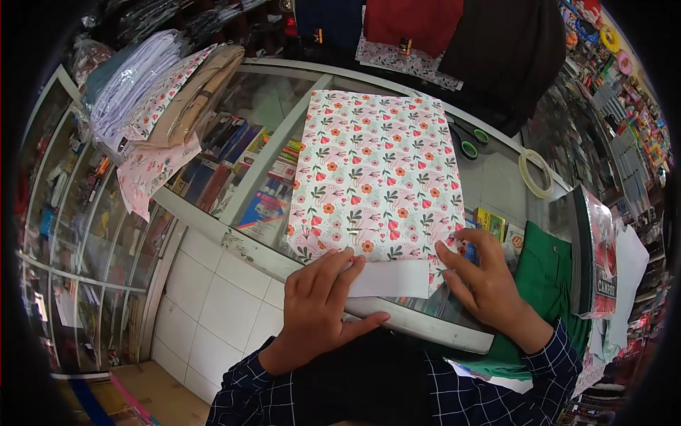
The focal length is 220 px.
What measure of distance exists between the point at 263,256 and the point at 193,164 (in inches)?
18.93

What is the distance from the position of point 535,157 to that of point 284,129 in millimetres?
474

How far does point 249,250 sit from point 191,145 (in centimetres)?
22.9

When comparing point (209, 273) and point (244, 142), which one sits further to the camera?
point (209, 273)

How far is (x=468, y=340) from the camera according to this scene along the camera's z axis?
209 millimetres

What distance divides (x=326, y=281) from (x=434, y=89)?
182.4 cm

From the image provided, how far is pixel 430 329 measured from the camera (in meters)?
0.22

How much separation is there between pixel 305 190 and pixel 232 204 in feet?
0.34

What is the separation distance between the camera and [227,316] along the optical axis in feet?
4.08

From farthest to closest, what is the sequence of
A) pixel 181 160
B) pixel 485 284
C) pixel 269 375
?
1. pixel 181 160
2. pixel 269 375
3. pixel 485 284

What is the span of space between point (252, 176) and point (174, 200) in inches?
5.30

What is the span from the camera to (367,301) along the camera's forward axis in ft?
0.74

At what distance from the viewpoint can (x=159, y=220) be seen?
112.9cm

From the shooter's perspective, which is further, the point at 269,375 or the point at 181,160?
the point at 181,160

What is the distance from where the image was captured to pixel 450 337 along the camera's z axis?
0.698 ft

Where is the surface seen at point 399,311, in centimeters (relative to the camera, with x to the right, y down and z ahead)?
(6.0, 10.2, 22.4)

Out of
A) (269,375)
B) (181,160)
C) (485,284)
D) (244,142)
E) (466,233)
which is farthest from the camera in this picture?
(244,142)

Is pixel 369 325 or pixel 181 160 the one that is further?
pixel 181 160

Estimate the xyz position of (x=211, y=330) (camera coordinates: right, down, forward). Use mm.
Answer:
(-946, 775, 1173)

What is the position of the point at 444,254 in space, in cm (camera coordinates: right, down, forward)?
(11.7, 4.1, 23.6)

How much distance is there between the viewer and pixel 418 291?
23.2cm

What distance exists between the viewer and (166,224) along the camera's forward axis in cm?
115.2

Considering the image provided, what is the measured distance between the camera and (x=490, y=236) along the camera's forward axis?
0.656 ft
